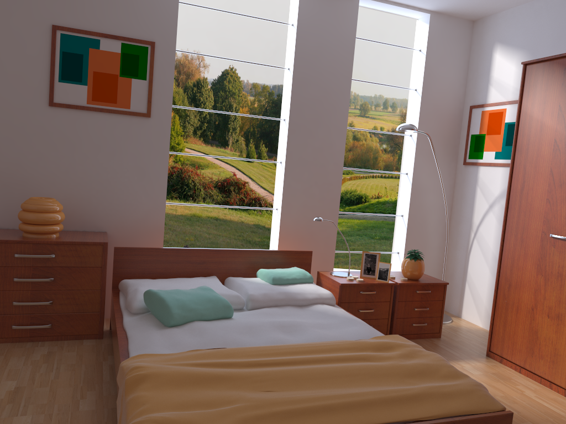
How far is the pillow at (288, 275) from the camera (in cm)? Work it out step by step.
Edges: (257, 277), (310, 274)
Actual size: about 37.1 cm
Size in the image = sqrt((310 - 257)^2 + (277 - 274)^2) = 53 px
Focal length: about 490 px
Depth = focal length * actual size / size in the image = 490 * 37.1 / 53 = 343.0 cm
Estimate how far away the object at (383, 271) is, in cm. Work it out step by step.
Edges: (385, 262), (382, 281)
Actual size: about 13.2 cm
Size in the image = sqrt((385 - 382)^2 + (281 - 262)^2) = 19 px
Depth = focal length * actual size / size in the image = 490 * 13.2 / 19 = 340.4 cm
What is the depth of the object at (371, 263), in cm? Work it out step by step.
Edges: (371, 252), (368, 278)
Actual size: about 19.0 cm
Size in the image = sqrt((371 - 368)^2 + (278 - 252)^2) = 26 px
Depth = focal length * actual size / size in the image = 490 * 19.0 / 26 = 358.1 cm
